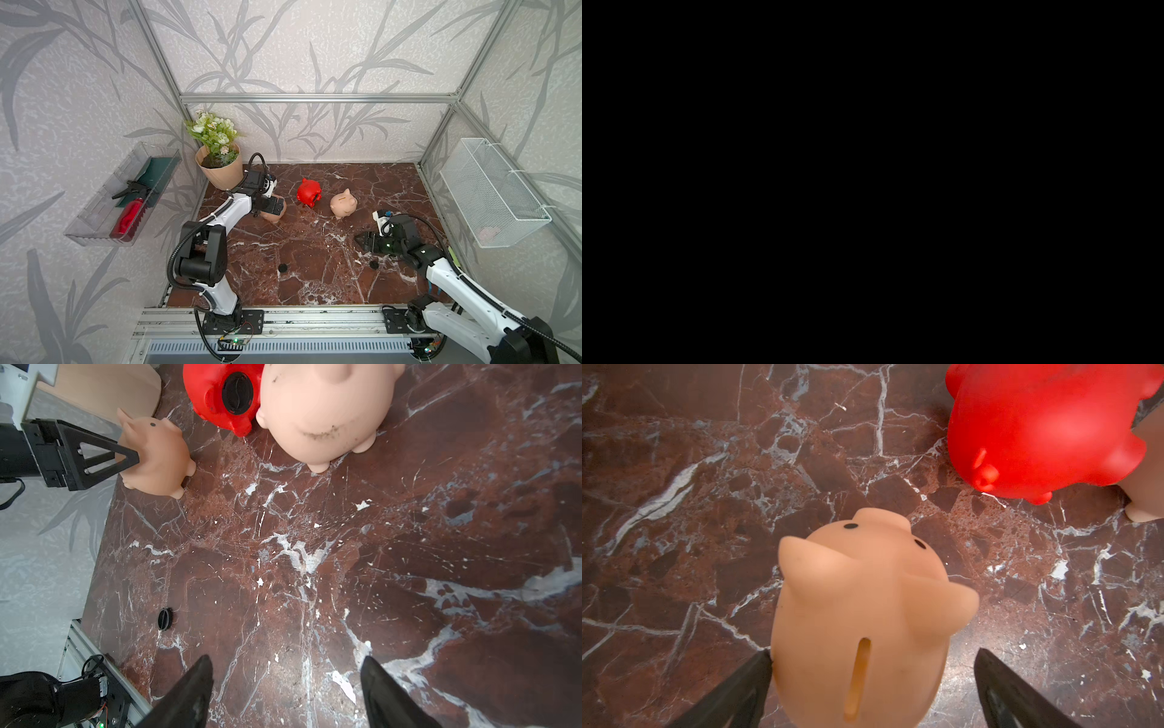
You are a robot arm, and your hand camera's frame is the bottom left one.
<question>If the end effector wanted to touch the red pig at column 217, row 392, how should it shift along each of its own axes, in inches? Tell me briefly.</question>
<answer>Go 3.3 inches to the left, 5.3 inches up and 9.4 inches forward.</answer>
